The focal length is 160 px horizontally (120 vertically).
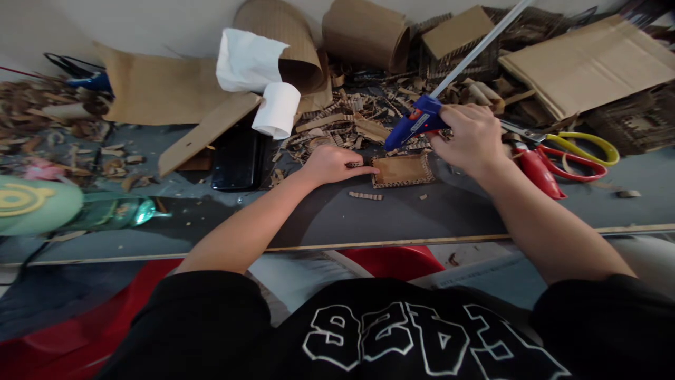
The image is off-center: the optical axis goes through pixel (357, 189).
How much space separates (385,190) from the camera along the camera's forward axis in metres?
0.292

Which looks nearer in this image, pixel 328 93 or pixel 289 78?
pixel 328 93

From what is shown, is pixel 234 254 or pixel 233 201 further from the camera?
pixel 233 201

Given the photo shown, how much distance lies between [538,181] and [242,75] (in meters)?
0.560

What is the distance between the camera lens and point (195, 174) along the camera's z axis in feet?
1.128

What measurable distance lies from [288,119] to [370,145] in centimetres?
16.9

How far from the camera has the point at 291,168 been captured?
0.322 m

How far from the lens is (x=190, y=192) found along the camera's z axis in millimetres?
332

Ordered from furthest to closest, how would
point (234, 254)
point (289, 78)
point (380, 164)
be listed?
point (289, 78) → point (380, 164) → point (234, 254)

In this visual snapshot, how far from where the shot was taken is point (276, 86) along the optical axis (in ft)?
1.007

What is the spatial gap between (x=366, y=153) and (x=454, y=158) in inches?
5.90

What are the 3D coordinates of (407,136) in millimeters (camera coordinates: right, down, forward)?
(72, -101, 236)

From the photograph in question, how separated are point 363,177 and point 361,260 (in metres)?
0.374

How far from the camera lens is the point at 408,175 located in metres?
0.289

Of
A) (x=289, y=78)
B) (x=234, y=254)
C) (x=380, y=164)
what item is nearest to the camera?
(x=234, y=254)

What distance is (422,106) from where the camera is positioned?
0.644ft

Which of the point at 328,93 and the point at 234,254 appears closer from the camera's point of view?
the point at 234,254

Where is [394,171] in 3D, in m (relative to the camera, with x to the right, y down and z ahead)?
(0.067, -0.043, 0.294)

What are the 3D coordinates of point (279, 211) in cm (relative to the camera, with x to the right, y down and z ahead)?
(-12.3, 4.5, 26.3)

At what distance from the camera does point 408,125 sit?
0.221 metres

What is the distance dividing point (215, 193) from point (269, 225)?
0.557 feet

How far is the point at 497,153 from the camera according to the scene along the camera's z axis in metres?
0.208

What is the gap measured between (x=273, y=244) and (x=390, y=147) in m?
0.290
